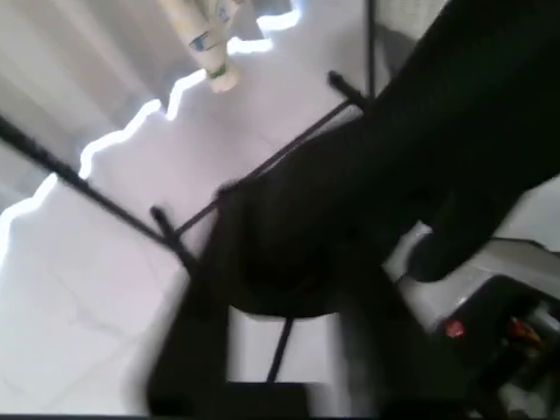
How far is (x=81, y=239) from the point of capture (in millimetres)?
1223

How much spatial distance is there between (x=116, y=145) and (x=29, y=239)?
450 millimetres

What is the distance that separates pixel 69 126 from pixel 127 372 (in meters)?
0.798

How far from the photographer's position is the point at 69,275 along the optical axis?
3.854ft

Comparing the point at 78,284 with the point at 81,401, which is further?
the point at 78,284

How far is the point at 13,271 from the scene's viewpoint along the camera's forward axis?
1214 mm

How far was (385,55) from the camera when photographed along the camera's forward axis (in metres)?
1.029

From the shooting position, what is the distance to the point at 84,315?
1.110 m

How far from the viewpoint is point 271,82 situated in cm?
133.4

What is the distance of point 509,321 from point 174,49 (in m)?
1.198

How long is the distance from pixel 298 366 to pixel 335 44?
3.469 ft

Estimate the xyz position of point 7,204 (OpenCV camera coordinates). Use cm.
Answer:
(-95.1, -1.8, 124.1)

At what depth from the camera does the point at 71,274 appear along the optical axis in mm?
1174

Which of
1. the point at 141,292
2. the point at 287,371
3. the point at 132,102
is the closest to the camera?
the point at 287,371

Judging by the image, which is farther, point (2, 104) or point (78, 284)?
point (78, 284)

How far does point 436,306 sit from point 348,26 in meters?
1.058

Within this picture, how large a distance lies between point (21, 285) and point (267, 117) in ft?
3.276

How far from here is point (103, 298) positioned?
44.21 inches

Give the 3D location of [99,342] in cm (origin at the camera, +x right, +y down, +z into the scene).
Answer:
(-52.9, 39.1, 106.9)

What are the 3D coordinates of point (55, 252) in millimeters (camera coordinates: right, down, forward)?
(-758, 145, 1218)

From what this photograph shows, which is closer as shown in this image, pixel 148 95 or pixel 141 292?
pixel 141 292

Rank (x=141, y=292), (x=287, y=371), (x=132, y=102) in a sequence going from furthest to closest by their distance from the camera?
(x=132, y=102) > (x=141, y=292) > (x=287, y=371)

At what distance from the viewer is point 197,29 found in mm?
483
